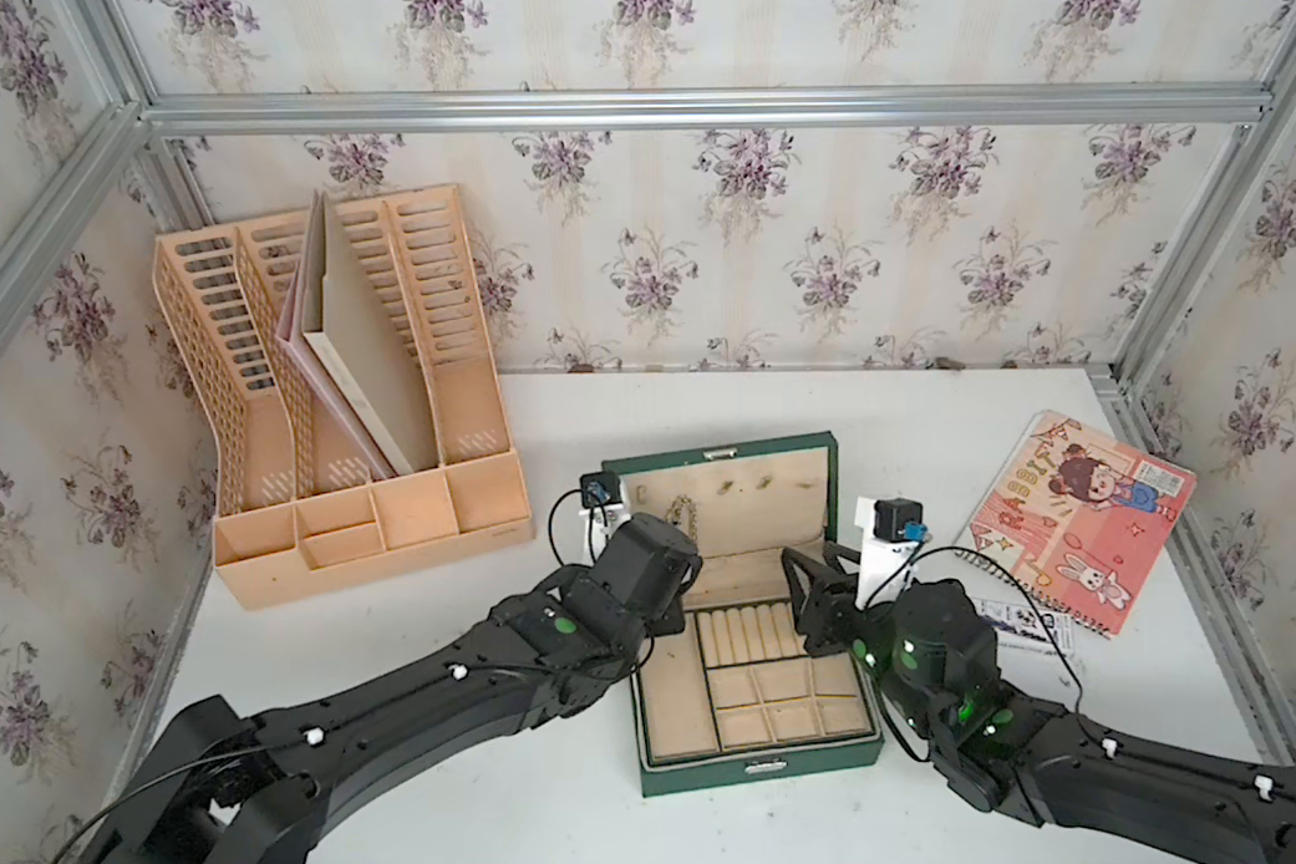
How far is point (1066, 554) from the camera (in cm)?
104.0
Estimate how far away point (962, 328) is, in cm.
123.6
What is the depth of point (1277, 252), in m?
1.002
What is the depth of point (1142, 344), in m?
1.233
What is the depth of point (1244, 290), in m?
1.060
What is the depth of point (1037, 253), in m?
1.154
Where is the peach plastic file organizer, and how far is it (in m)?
(330, 370), 0.876 m
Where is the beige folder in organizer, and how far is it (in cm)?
(359, 335), 102.9 cm
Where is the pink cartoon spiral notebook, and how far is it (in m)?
(1077, 521), 1.073 m
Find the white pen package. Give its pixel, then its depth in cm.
(1020, 628), 97.0 cm
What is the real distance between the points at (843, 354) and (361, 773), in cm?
93.5
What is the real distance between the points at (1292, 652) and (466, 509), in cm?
93.4
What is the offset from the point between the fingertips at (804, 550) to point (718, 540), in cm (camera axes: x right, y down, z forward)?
-7.4, -0.1, 8.3
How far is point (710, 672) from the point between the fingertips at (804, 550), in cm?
16.1
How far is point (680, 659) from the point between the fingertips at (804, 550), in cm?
18.2
